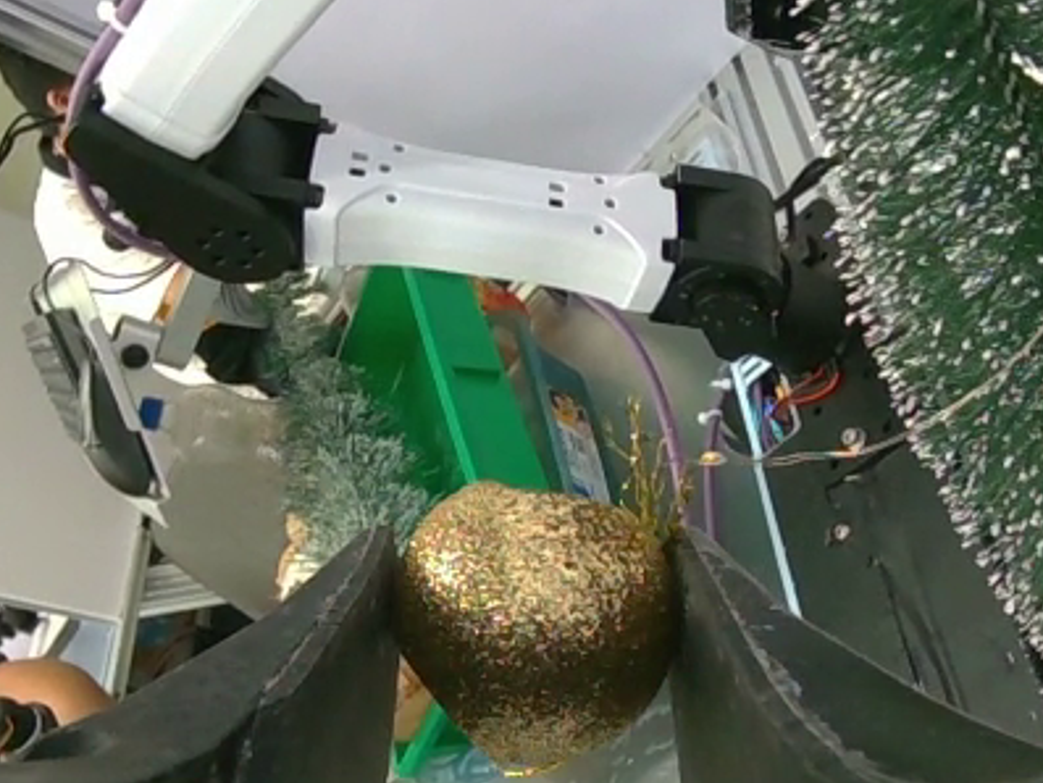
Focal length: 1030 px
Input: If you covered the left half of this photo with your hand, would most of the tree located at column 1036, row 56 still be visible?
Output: yes
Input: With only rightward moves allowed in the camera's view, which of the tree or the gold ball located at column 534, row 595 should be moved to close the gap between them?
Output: the gold ball
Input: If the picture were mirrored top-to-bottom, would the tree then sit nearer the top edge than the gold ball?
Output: no
